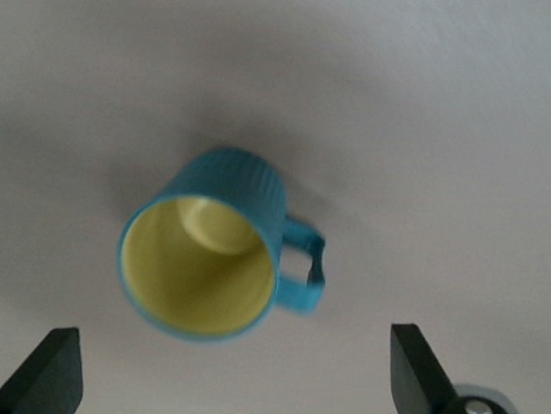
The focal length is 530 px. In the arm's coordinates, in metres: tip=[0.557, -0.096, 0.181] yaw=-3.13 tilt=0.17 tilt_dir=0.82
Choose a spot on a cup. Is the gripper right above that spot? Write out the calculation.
Cup: at (202, 247)
Where the gripper would land: (284, 171)
Gap right in the image ≈ -0.053 m
Gap up in the image ≈ -0.050 m
Image right, in the arm's axes = (cos(yaw), sin(yaw)) = (cos(-3.13), sin(-3.13)) = (-1.000, -0.012)
Image up, in the arm's axes = (-sin(yaw), cos(yaw)) = (0.012, -1.000)
Move = gap right × image right + gap up × image up = -0.053 × (-1.000, -0.012) + (-0.050) × (0.012, -1.000) = (0.052, 0.051) m
Goal = tip + move = (0.557, -0.096) + (0.052, 0.051) = (0.609, -0.045) m
Distance to move = √(0.052² + 0.051²) = 0.073 m
Lined up (within 0.02 m)? 0.073 ≥ 0.02, so no
